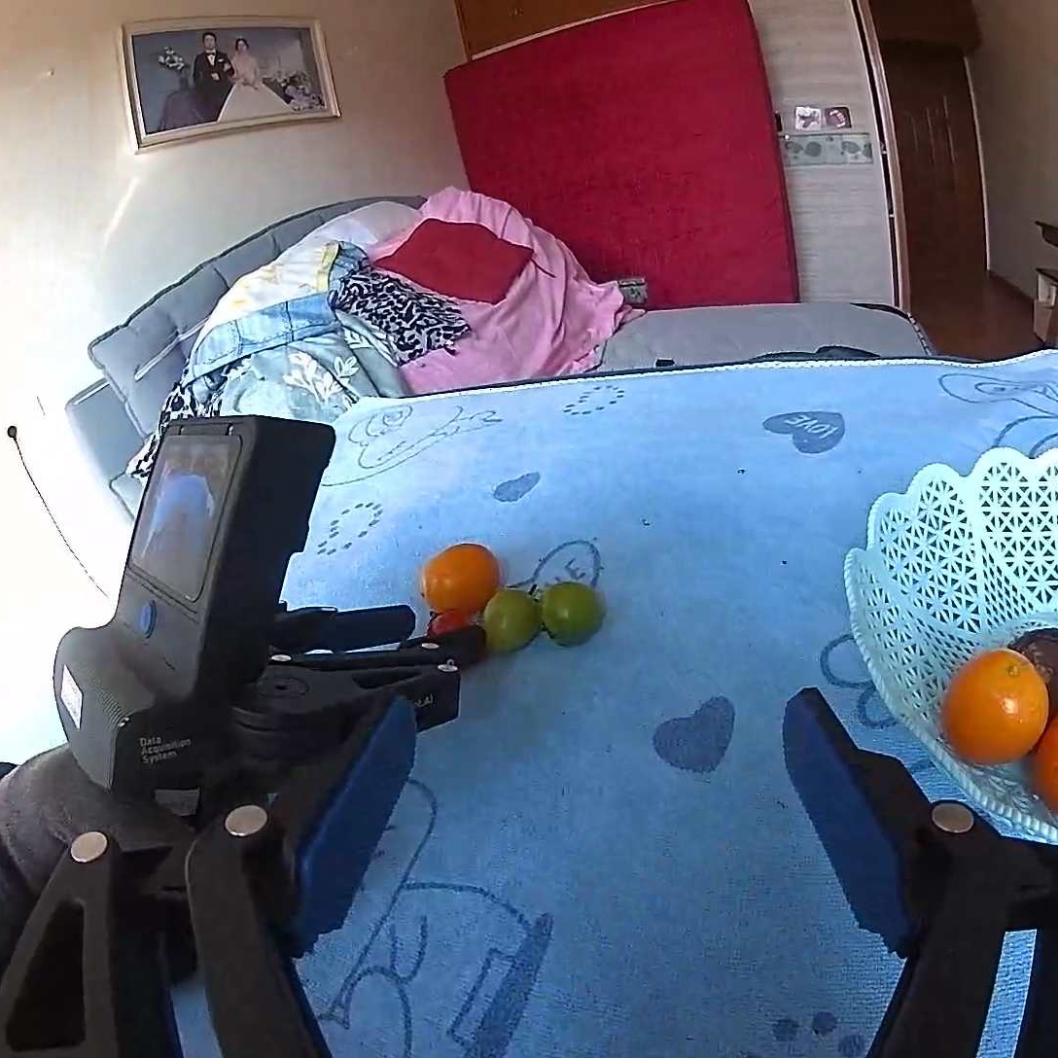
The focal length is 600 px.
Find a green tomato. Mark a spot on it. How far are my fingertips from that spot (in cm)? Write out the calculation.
Where the fingertips would meet: at (598, 709), depth: about 12.9 cm
Green tomato: at (571, 606), depth: about 27.6 cm
Forward = object depth - fingertip depth = 27.6 - 12.9 = 14.7 cm
Right of the fingertips: about -1.2 cm
Down from the fingertips: about -0.8 cm
Total distance = sqrt(forward^2 + right^2 + down^2) = sqrt(14.7^2 + (-1.2)^2 + (-0.8)^2) = 14.8 cm
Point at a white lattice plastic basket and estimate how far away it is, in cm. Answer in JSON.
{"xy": [1003, 549], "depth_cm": 23.4}
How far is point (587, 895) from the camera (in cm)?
17.9
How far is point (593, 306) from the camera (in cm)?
208.0
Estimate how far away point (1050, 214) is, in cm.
243.6
